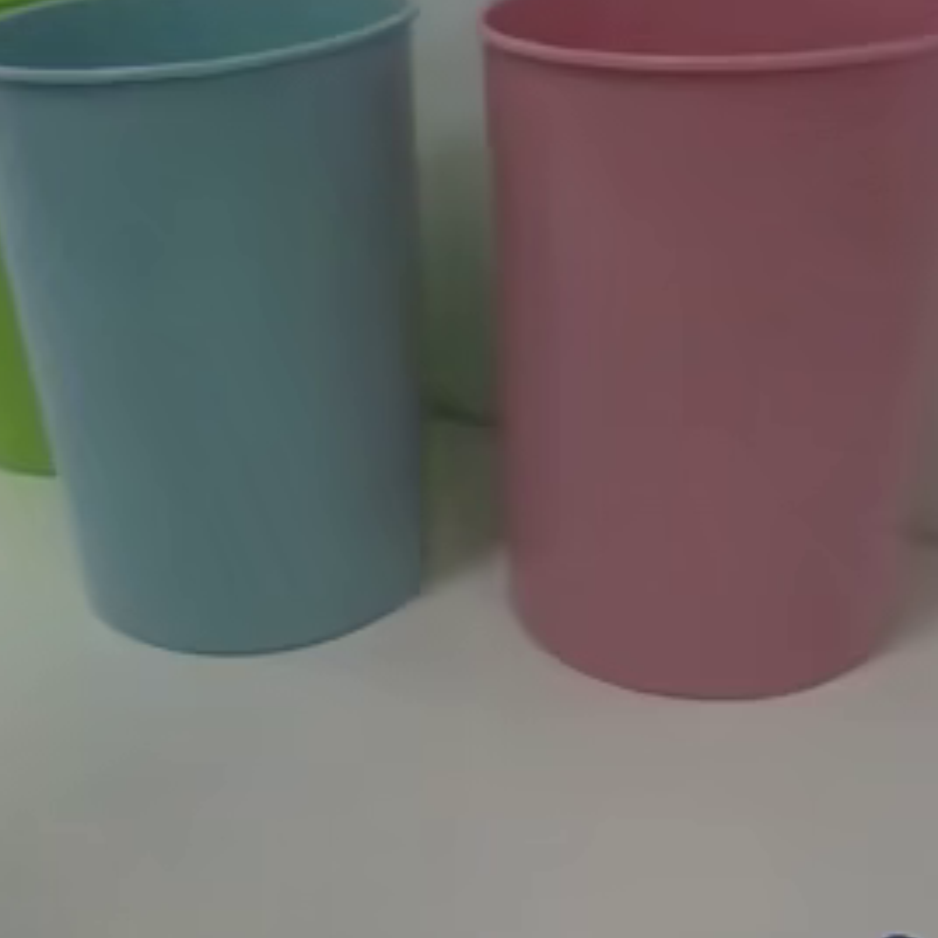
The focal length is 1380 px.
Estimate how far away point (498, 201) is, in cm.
45.1
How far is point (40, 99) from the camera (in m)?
0.422
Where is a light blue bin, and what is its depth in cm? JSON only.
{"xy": [208, 257], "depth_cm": 44.5}
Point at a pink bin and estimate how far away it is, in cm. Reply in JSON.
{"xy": [722, 257], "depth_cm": 40.0}
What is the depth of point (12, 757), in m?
0.492
